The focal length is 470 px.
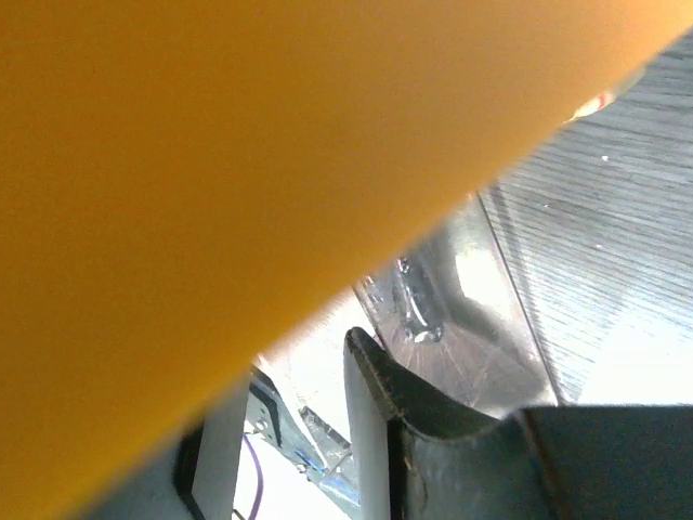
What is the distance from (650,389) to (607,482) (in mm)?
141

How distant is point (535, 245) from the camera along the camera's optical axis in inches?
5.93

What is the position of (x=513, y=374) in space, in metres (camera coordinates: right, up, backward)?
(0.064, -0.044, -0.186)

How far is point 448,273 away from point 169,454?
138 millimetres

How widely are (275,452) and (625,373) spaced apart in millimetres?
370

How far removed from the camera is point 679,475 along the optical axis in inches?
1.29

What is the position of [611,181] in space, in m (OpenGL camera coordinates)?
(0.067, 0.020, -0.126)

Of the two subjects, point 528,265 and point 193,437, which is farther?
point 528,265

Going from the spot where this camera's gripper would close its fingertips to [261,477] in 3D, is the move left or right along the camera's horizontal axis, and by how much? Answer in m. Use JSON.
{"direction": "left", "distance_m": 0.074}

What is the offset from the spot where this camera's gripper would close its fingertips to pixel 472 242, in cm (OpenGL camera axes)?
(6.0, 2.6, -1.8)

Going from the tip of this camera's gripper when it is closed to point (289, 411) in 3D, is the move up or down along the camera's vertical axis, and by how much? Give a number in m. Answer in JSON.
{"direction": "down", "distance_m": 0.105}

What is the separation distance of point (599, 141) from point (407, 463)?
98 millimetres

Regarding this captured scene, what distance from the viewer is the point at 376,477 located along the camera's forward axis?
91 millimetres

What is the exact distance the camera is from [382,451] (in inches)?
3.28

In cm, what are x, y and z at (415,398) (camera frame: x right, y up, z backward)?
(1.1, -2.3, -8.0)

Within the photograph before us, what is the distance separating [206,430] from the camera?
0.084 meters

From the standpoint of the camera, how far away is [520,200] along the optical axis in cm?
14.6

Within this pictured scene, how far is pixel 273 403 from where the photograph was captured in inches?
15.83

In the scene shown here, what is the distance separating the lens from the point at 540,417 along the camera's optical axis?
3.7 cm

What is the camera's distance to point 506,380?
0.190 m

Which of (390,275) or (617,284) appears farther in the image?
(390,275)

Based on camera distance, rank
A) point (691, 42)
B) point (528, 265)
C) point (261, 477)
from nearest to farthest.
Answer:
1. point (691, 42)
2. point (528, 265)
3. point (261, 477)

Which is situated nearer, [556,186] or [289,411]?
[556,186]

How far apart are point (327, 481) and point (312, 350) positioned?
174 millimetres

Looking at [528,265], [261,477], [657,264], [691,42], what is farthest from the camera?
[261,477]

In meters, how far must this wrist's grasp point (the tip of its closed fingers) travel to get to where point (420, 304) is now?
0.072

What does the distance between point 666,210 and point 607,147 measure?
20 mm
